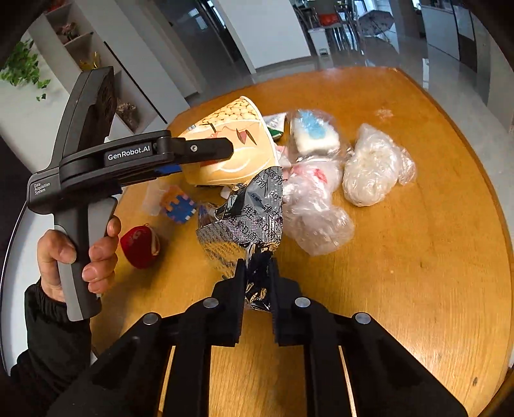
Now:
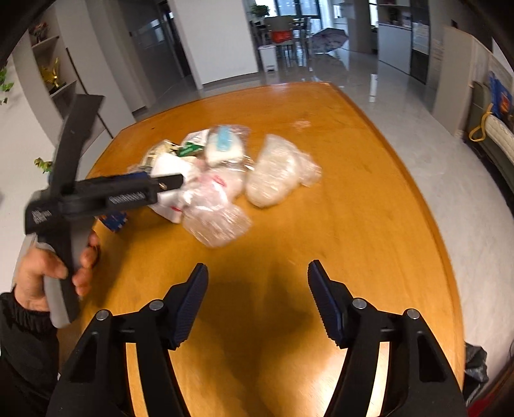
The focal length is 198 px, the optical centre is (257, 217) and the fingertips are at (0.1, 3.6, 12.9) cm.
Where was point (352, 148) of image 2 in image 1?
[436, 143]
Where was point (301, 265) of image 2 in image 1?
[404, 278]
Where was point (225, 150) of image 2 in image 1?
[319, 138]
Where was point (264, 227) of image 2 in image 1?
[363, 229]
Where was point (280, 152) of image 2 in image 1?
[381, 146]
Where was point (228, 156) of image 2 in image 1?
[323, 146]
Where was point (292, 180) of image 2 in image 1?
[392, 177]
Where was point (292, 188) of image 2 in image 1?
[390, 187]
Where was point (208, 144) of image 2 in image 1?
[296, 130]
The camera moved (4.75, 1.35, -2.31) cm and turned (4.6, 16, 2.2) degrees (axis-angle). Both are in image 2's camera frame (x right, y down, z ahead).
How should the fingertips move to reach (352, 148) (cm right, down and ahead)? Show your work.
Same point in image 1: (436, 143)
Lens distortion: too large to triangulate
Depth ~ 27.8 cm
Right of the camera ~ 15.2 cm
Down from the camera ~ -11.2 cm
Offset = (right, down, depth) - fingertips = (15.2, -11.2, 27.8) - (0.1, 3.6, 12.9) = (15.1, -14.8, 14.9) cm
Would the fingertips close on that exact spot? no
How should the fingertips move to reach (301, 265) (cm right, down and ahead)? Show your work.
Same point in image 1: (404, 278)
Lens distortion: too large to triangulate
Depth ~ 18.9 cm
Right of the camera ~ 4.4 cm
Down from the camera ~ 4.8 cm
Offset = (right, down, depth) - fingertips = (4.4, 4.8, 18.9) - (0.1, 3.6, 12.9) = (4.3, 1.2, 6.0) cm
Would the fingertips close on that exact spot? no
